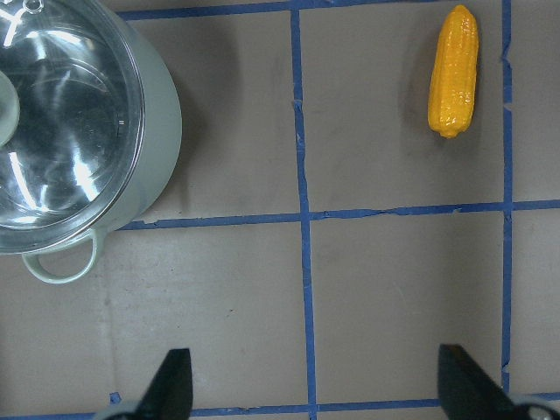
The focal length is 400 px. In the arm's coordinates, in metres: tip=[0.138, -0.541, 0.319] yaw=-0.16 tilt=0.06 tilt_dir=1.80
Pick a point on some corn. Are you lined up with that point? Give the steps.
Corn: pixel (453, 74)
Going straight down, the gripper lands at: (299, 248)
Gap right in the picture ≈ 0.163 m
Gap up in the picture ≈ 0.185 m
Picture right, in the arm's axes = (cos(yaw), sin(yaw)) = (cos(-0.16), sin(-0.16)) = (0.987, -0.159)
Picture up, in the arm's axes = (-sin(yaw), cos(yaw)) = (0.159, 0.987)
Move = gap right × picture right + gap up × picture up = 0.163 × (0.987, -0.159) + 0.185 × (0.159, 0.987) = (0.190, 0.157) m
New position = tip + move = (0.138, -0.541) + (0.190, 0.157) = (0.328, -0.384) m
Distance to move = √(0.190² + 0.157²) = 0.246 m
Lined up (within 0.02 m)? 0.246 ≥ 0.02, so no
